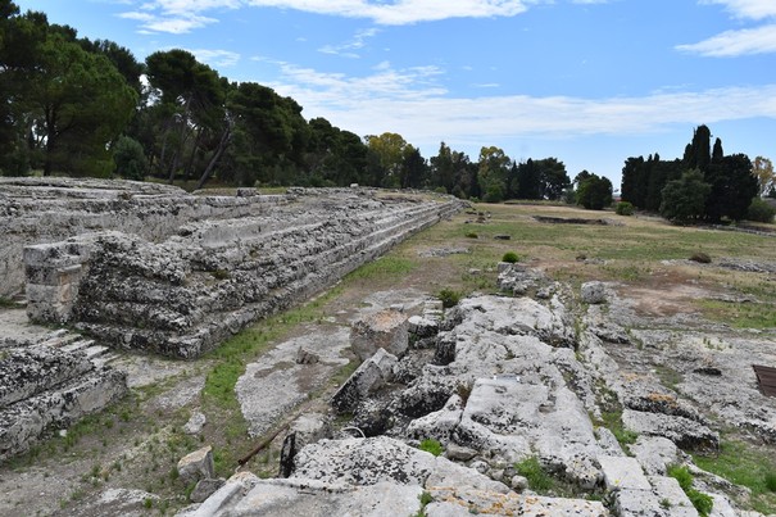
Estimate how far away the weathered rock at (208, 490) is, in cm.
510.5
